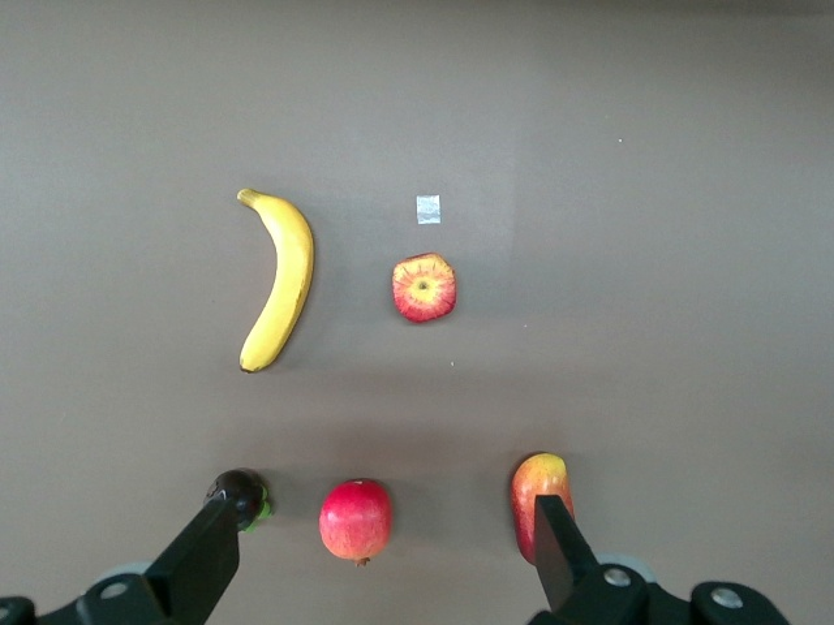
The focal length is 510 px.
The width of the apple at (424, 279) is 61 mm.
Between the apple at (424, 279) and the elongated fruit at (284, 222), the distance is 155 mm.
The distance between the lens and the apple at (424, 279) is 486 mm.
